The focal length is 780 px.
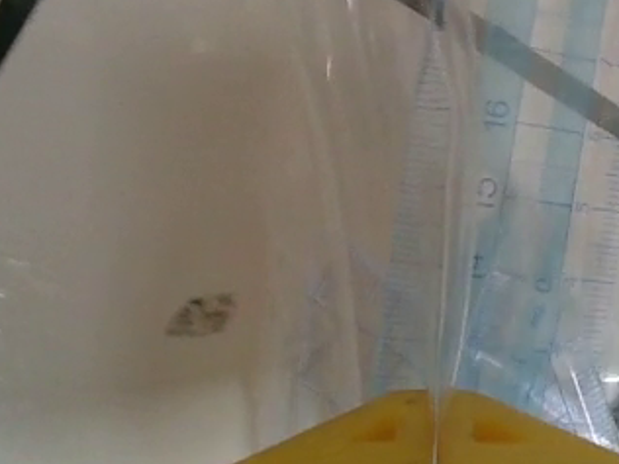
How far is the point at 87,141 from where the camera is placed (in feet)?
0.324

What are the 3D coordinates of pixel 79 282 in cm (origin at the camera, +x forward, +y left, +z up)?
(10.2, 2.8, -0.6)

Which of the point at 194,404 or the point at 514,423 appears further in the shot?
the point at 194,404

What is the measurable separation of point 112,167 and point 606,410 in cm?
7.8

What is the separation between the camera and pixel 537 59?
10.3 centimetres

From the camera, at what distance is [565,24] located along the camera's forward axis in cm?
10.2

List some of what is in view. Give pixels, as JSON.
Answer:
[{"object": "see-through blue ruler", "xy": [549, 71]}]

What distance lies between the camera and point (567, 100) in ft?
0.342

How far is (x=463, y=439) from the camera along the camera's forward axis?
0.258 feet

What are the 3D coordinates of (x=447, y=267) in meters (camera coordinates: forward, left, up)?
(0.105, -0.019, -0.005)

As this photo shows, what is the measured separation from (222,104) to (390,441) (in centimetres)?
4.6

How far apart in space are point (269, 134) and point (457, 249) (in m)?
0.030

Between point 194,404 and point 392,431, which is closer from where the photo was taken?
point 392,431

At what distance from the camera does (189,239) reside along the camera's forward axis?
10.2 cm

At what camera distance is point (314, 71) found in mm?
100

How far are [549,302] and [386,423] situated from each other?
3.8 cm

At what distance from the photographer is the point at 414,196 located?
0.341ft
